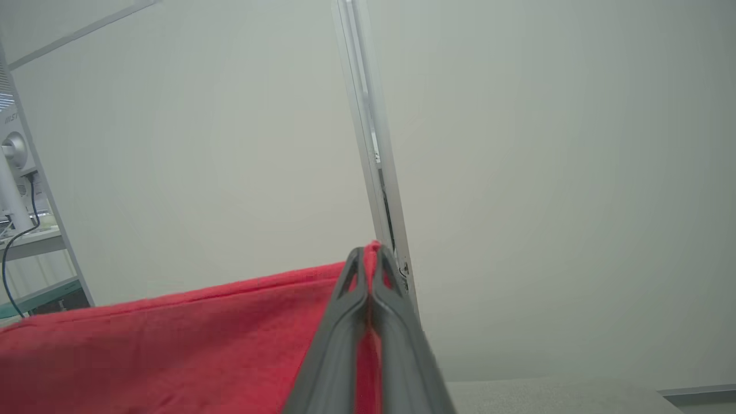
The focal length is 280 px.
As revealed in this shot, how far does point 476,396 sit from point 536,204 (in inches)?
16.40

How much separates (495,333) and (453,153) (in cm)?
45.0

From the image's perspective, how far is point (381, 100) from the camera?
2.108 feet

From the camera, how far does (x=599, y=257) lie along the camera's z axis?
0.608 metres

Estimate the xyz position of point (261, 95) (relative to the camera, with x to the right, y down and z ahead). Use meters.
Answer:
(-0.255, -0.329, 0.681)

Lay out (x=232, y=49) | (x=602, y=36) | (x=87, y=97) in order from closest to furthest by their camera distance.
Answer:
(x=602, y=36)
(x=232, y=49)
(x=87, y=97)

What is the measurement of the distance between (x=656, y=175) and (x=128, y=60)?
1273 millimetres

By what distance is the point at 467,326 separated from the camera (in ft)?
2.307

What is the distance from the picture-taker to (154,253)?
0.807 meters

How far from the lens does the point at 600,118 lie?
1.838 ft

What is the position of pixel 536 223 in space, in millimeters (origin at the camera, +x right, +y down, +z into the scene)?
(379, -16, 624)

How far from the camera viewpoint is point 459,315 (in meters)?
0.702

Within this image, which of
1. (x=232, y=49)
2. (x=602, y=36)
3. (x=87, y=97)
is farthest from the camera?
(x=87, y=97)

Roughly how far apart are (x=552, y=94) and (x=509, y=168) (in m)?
0.168

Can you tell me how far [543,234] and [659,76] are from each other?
37.9 centimetres

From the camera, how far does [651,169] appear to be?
555 mm

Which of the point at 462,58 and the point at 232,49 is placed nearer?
the point at 462,58

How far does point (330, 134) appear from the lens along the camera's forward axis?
67.8cm

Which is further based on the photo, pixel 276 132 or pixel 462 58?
pixel 276 132

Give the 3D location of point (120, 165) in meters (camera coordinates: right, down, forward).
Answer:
(-0.687, -0.182, 0.772)

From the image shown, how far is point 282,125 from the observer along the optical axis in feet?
2.264

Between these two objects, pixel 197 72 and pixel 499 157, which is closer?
pixel 499 157

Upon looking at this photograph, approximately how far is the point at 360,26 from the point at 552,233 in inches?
24.49
